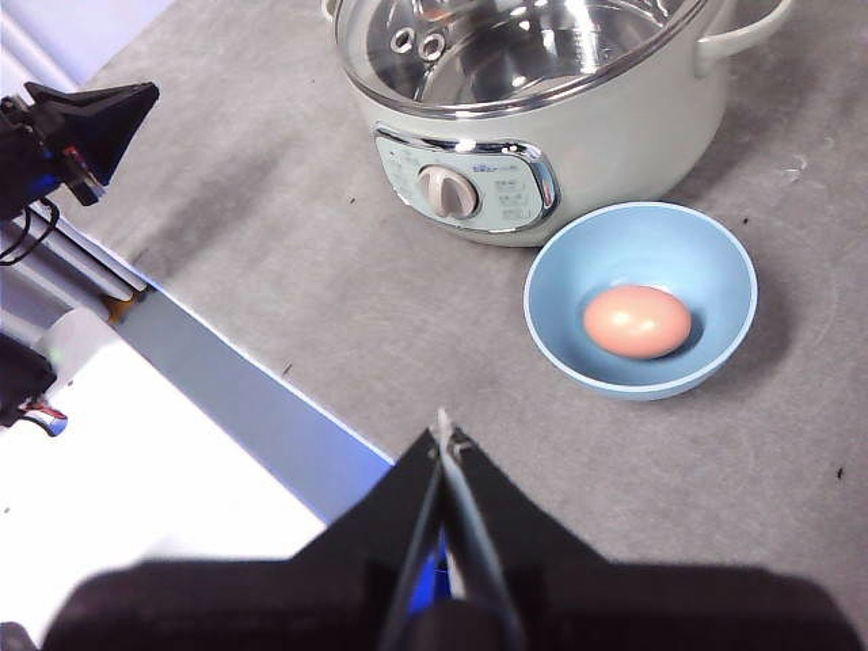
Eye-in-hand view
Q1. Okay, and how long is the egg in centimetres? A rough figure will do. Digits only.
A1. 6

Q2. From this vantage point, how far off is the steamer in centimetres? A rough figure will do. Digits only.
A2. 32

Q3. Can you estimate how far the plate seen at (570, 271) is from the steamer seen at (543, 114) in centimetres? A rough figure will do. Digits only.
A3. 10

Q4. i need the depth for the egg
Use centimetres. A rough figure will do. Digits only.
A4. 34

